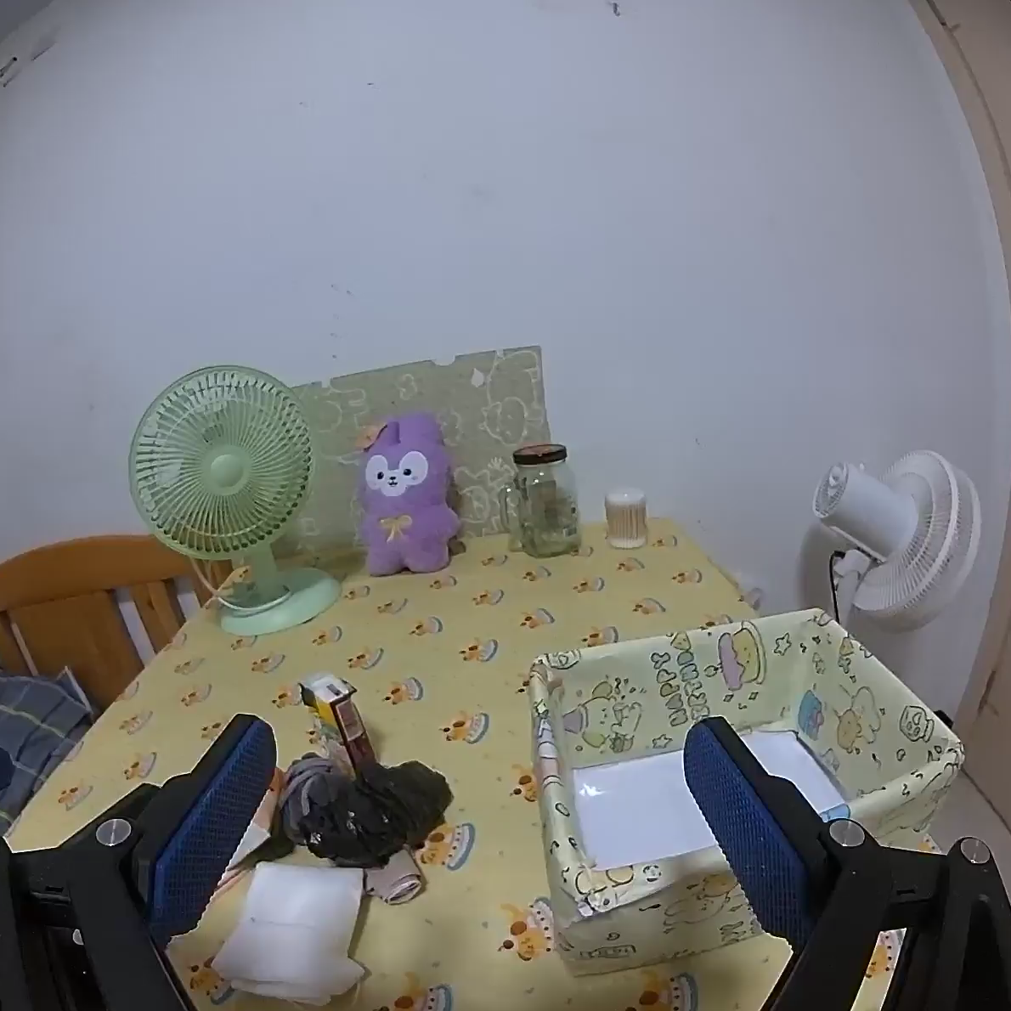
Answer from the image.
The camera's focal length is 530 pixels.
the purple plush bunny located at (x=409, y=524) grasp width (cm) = 11.6
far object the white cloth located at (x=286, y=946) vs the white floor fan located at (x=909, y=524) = white floor fan
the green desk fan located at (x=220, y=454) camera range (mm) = 485
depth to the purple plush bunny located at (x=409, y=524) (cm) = 68.6
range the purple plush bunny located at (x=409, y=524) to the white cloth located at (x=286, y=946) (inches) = 21.5
